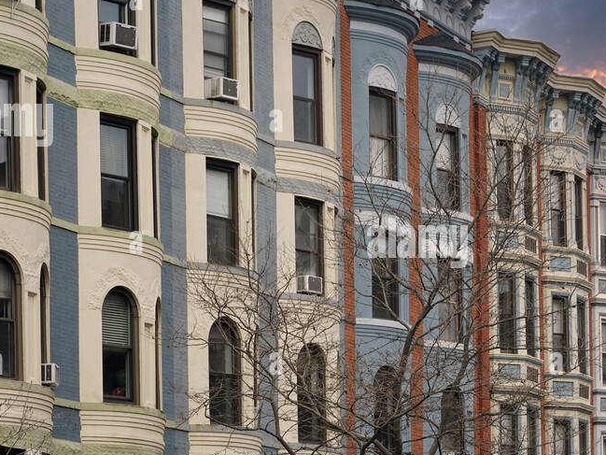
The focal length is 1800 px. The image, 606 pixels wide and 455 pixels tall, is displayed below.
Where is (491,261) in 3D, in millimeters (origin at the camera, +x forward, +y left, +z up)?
(31632, -3323, -590)

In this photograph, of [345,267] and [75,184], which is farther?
[345,267]

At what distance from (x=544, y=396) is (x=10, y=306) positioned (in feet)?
35.9

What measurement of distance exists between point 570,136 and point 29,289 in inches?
1095

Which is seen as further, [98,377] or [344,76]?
[344,76]

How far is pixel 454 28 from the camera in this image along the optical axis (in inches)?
1983

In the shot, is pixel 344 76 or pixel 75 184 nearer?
pixel 75 184

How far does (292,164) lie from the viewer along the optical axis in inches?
1613

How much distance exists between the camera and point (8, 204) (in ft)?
104

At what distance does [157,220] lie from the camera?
1423 inches

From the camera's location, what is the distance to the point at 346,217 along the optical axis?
134ft

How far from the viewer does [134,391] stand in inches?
1373

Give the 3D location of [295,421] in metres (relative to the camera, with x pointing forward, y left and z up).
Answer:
(32.79, 0.14, -3.54)

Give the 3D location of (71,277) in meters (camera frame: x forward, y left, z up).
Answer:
(33.83, 4.30, -0.94)

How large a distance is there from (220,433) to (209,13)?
29.4 feet

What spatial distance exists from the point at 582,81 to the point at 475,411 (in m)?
18.6

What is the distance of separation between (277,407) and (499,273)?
5195mm

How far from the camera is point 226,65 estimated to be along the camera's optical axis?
128 ft

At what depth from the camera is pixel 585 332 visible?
56562 millimetres

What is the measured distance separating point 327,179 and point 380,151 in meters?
3.45

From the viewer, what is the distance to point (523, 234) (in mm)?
51940
